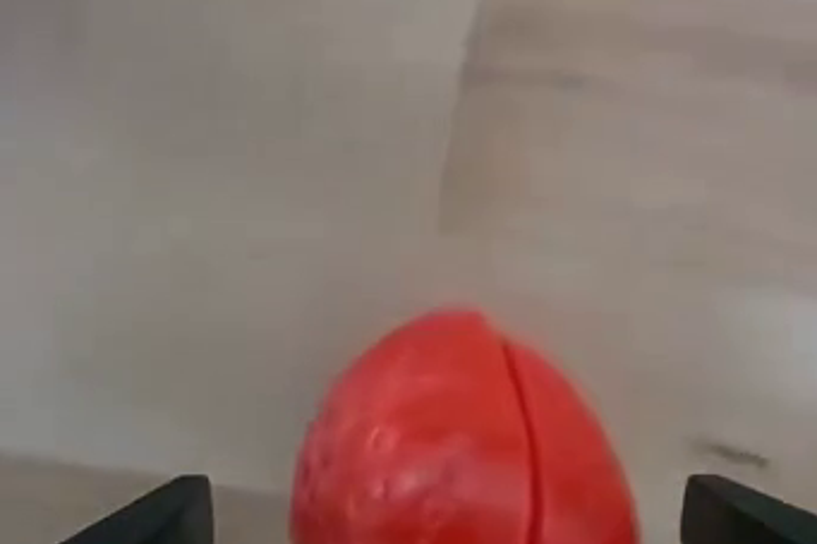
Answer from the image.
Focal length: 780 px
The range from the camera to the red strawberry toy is 84 mm.
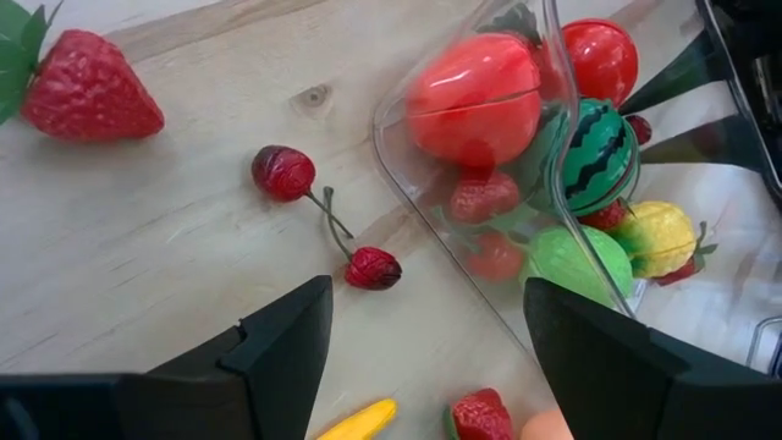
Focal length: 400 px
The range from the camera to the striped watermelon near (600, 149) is 177 mm.
